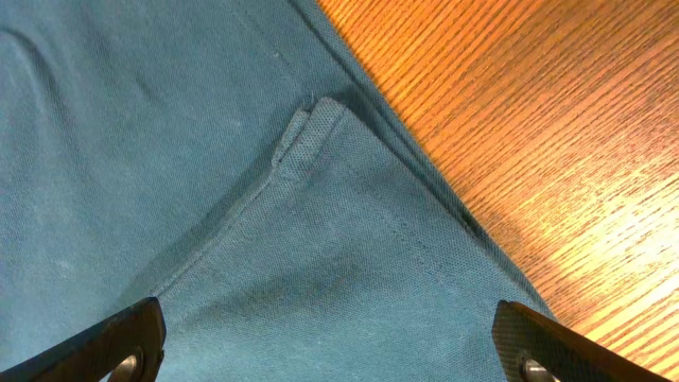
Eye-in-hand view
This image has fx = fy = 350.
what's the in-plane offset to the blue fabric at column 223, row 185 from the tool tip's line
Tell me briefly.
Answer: Translate 5.6 cm left and 0.3 cm up.
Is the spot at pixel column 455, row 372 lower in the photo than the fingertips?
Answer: Yes.
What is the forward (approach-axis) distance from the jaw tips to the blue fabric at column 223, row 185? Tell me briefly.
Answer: The blue fabric at column 223, row 185 is 8.4 cm ahead.
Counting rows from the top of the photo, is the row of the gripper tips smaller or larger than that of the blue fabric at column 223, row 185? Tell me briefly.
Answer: The row number is larger for the gripper tips.
